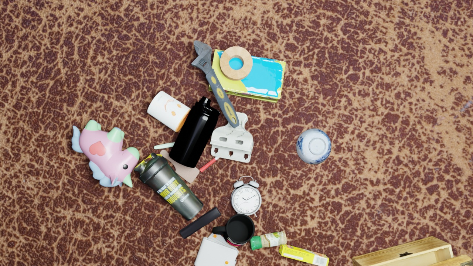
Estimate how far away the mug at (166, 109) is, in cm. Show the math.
Edge pixels: (151, 100), (184, 121)
True size across the line of sight: about 11.6 cm
Size in pixels = sqrt((184 - 151)^2 + (121 - 100)^2) = 39 px
Focal length: about 340 px
Distance = focal length * true size / size in pixels = 340 * 11.6 / 39 = 101.1 cm
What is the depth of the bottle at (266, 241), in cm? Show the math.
Edge pixels: (250, 243), (286, 237)
True size across the line of sight: about 11.3 cm
Size in pixels = sqrt((286 - 250)^2 + (243 - 237)^2) = 36 px
Distance = focal length * true size / size in pixels = 340 * 11.3 / 36 = 106.7 cm
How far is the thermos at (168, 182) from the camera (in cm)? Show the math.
Edge pixels: (143, 159), (197, 213)
True size across the line of sight: about 22.7 cm
Size in pixels = sqrt((197 - 143)^2 + (213 - 159)^2) = 76 px
Distance = focal length * true size / size in pixels = 340 * 22.7 / 76 = 101.6 cm
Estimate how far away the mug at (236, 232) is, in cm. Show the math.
Edge pixels: (215, 234), (246, 215)
True size across the line of sight: about 10.8 cm
Size in pixels = sqrt((246 - 215)^2 + (234 - 215)^2) = 36 px
Distance = focal length * true size / size in pixels = 340 * 10.8 / 36 = 102.0 cm
